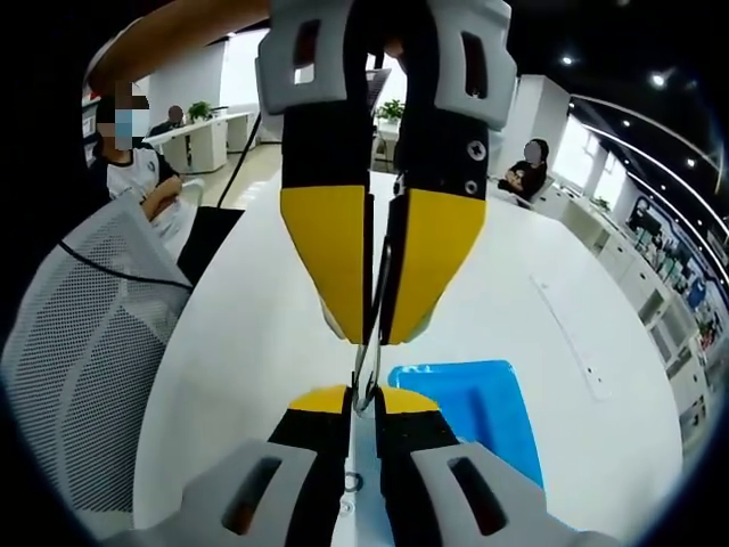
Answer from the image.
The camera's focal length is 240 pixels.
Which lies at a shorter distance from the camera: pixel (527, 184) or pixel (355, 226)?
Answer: pixel (355, 226)
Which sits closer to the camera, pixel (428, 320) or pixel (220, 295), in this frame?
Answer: pixel (428, 320)
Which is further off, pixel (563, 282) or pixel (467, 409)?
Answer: pixel (563, 282)
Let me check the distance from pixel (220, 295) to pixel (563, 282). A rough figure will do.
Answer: around 66 centimetres
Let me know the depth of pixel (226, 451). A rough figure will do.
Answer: around 14 centimetres
